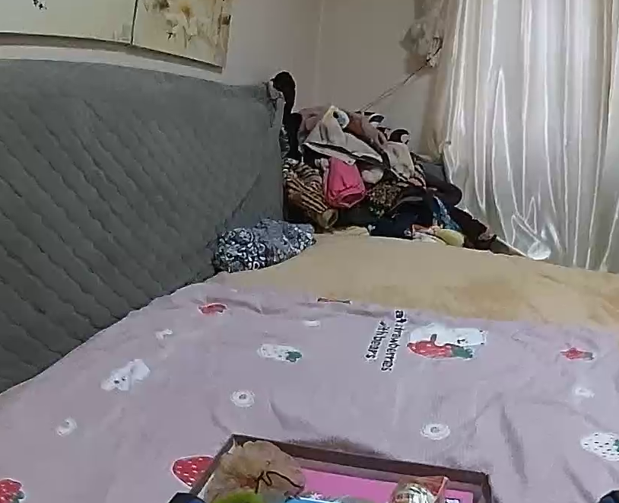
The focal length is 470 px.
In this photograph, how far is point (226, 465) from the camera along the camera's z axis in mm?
468

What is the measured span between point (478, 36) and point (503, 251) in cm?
125.9

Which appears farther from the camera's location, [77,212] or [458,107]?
[458,107]

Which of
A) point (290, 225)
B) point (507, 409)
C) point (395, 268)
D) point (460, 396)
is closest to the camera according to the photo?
point (507, 409)

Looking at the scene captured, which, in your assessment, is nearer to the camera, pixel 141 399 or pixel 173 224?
pixel 141 399

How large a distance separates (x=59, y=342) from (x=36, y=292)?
112mm

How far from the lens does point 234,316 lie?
0.933 meters

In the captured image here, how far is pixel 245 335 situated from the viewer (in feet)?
2.752

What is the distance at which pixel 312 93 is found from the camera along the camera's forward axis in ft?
9.164

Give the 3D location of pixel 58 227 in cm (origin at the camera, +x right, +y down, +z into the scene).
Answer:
(-51.8, -7.8, 86.5)

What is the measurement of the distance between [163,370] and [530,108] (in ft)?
7.703

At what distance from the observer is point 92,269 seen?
0.952 m

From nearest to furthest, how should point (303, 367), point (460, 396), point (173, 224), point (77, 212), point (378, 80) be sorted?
point (460, 396) → point (303, 367) → point (77, 212) → point (173, 224) → point (378, 80)

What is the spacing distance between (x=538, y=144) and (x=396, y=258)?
142.5cm

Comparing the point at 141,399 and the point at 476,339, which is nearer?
the point at 141,399

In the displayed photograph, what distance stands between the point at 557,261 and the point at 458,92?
3.575 feet

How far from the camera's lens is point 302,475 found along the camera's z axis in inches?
18.06

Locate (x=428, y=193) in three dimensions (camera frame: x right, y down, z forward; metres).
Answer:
(0.505, -0.261, 1.987)

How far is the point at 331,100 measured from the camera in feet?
9.088

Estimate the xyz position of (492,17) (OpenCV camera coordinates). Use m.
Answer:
(0.931, -1.398, 2.295)

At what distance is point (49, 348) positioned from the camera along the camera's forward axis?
2.650 feet

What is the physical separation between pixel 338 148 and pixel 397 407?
1.577 m

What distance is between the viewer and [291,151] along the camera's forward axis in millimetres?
2049
